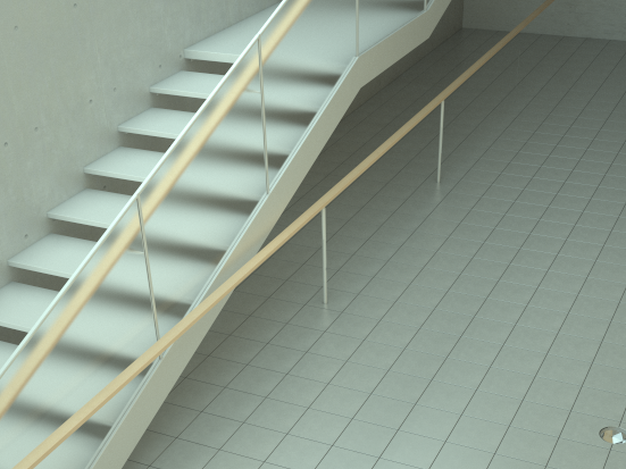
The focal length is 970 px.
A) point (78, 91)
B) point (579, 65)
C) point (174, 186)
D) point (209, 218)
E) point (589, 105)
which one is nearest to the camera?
point (174, 186)

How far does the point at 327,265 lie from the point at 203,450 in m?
2.71

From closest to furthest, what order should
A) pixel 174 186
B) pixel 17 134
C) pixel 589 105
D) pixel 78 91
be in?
1. pixel 174 186
2. pixel 17 134
3. pixel 78 91
4. pixel 589 105

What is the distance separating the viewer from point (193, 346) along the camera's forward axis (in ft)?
20.0

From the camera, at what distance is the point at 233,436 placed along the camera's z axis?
6135mm

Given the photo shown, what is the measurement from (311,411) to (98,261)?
1.97 meters

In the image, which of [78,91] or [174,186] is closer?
[174,186]

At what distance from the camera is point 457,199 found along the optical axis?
955 centimetres

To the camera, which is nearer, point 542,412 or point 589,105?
point 542,412

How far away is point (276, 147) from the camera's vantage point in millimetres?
6827

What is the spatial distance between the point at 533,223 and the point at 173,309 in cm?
427

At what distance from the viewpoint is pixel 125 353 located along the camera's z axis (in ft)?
17.9

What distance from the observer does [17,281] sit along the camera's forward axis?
22.6 feet

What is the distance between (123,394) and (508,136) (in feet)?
22.1

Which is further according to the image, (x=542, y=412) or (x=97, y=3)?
(x=97, y=3)

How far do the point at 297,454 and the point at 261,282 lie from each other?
2.39 m

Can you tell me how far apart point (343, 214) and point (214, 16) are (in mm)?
2049

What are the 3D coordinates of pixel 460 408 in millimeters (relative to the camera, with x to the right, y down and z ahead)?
(987, 1153, 6360)

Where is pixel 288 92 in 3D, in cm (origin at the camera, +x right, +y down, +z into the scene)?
(-17, -92, 687)

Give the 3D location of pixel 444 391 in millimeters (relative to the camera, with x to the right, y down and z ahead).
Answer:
(904, 1069, 6551)

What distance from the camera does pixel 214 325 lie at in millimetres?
7471

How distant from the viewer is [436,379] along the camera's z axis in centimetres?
668

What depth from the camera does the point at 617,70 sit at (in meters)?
13.1
